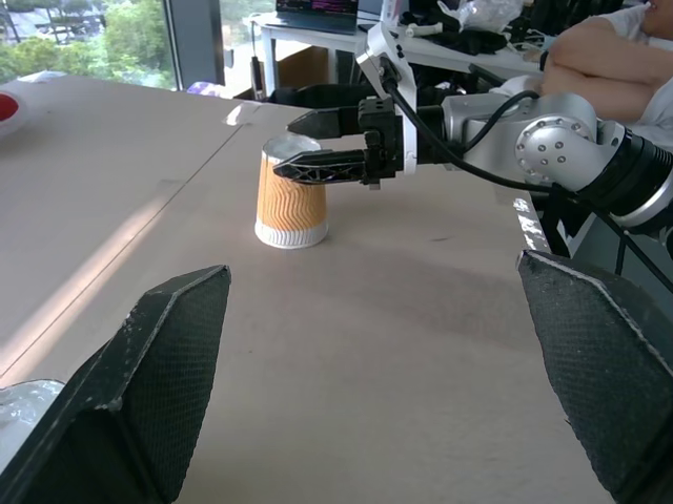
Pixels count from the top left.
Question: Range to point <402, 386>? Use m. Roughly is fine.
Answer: 0.28 m

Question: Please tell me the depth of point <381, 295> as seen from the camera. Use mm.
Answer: 357 mm

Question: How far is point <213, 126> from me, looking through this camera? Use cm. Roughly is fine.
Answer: 61 cm

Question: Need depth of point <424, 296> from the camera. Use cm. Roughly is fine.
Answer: 36 cm

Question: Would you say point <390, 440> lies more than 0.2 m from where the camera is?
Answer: Yes

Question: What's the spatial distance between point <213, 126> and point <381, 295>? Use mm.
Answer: 404 mm

